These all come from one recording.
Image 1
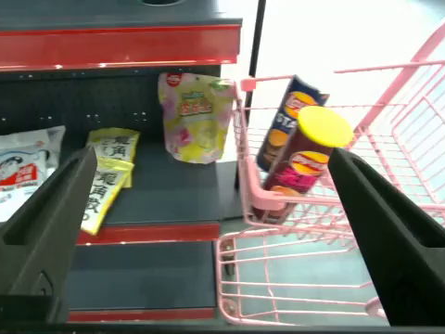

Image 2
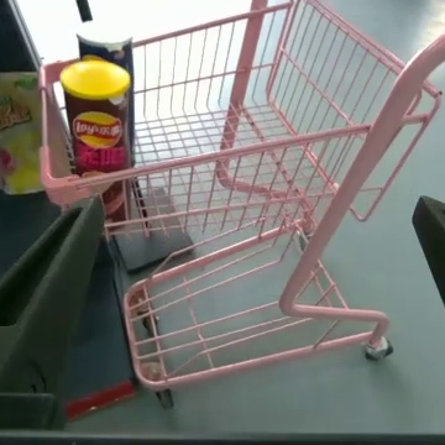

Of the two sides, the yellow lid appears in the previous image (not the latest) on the right.
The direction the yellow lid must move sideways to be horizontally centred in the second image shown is right.
